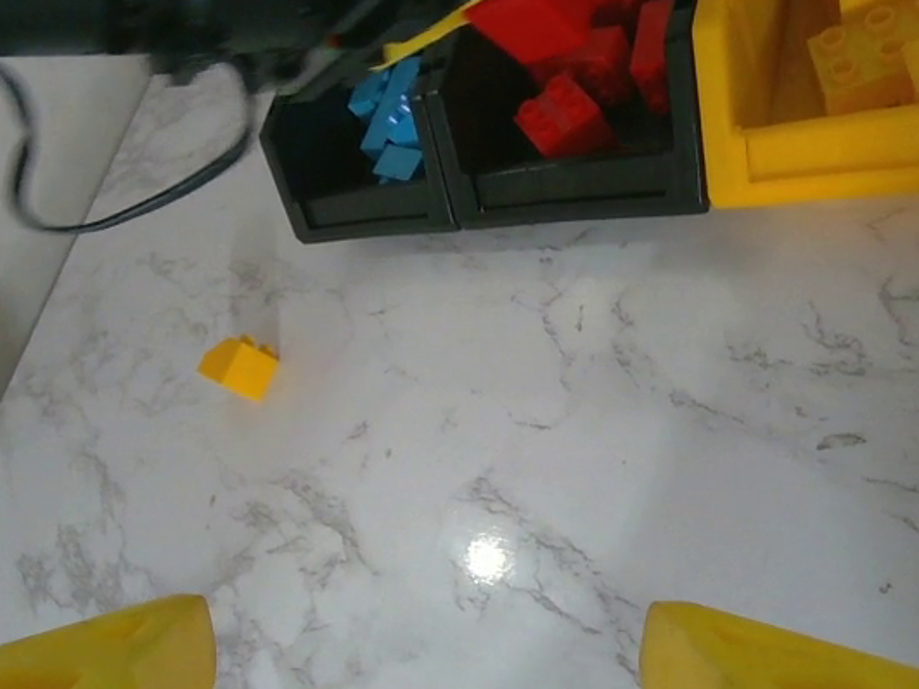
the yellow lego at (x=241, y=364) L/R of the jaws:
left
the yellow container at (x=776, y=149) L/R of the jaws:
right
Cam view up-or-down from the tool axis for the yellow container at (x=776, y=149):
up
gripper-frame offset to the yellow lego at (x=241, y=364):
left 11.3 centimeters, down 9.5 centimeters, forward 30.3 centimeters
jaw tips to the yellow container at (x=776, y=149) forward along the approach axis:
18.6 centimeters
